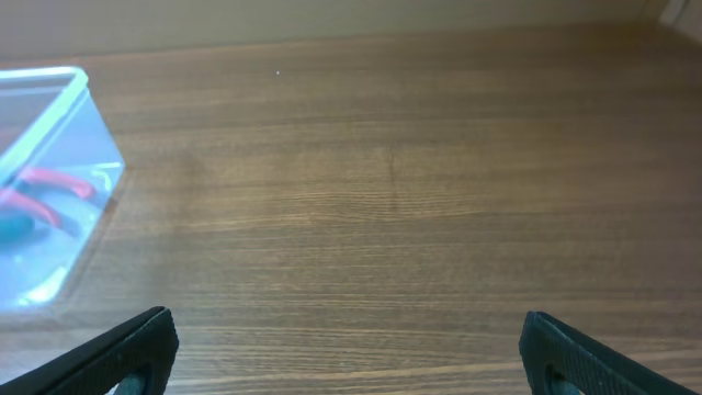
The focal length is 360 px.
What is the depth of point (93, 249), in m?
0.287
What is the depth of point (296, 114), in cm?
41.7
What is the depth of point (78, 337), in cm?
23.5
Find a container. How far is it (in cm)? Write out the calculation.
Pixel: (61, 164)
Endpoints: (61, 67), (61, 284)
Apparent size = 284 - 67 = 217 px
Real size ≈ 17.9 cm
Distance from the camera = focal length * real size / apparent size = 360 * 17.9 / 217 = 29.7 cm
